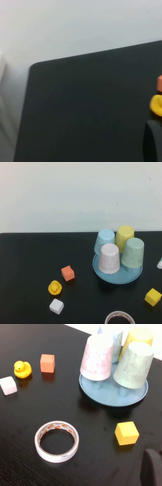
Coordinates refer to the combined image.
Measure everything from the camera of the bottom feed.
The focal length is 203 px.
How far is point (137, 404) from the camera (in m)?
0.530
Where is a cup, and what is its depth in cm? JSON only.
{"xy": [134, 365], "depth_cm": 44.4}
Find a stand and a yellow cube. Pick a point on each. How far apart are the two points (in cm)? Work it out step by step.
Stand: at (113, 399), depth ≈ 53.2 cm
Yellow cube: at (127, 432), depth ≈ 42.5 cm
Offset in the image plane ≈ 7.4 cm
Depth offset = 53.2 − 42.5 = 10.7 cm
Distance = √(offset in the image plane² + depth offset²) = √(7.4² + 10.7²) = 13.0 cm
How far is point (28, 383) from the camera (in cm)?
56.3
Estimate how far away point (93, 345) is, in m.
0.454
